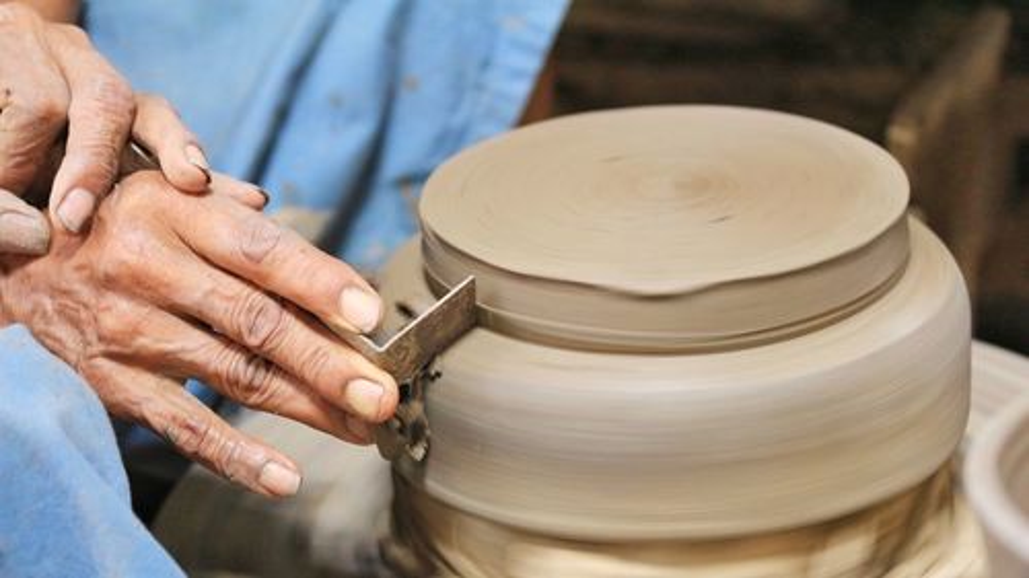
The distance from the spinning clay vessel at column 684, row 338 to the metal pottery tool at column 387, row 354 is 11 centimetres.
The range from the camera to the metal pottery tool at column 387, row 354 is 78 centimetres.
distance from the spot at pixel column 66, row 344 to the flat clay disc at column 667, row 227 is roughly 25 centimetres
